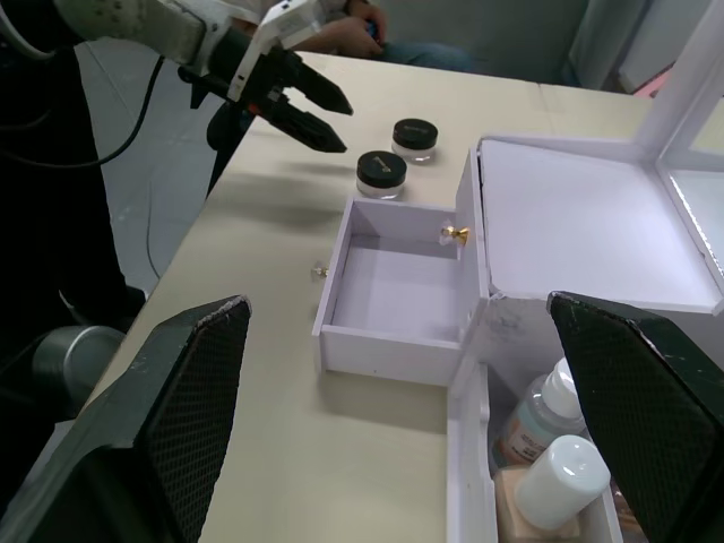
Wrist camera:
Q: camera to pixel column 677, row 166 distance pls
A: 29.8 cm
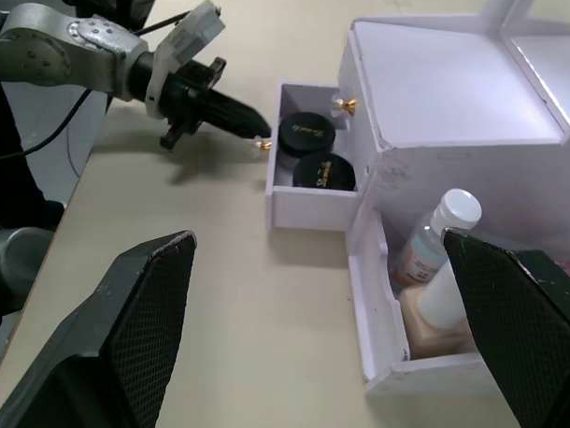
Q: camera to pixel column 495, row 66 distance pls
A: 27.2 cm
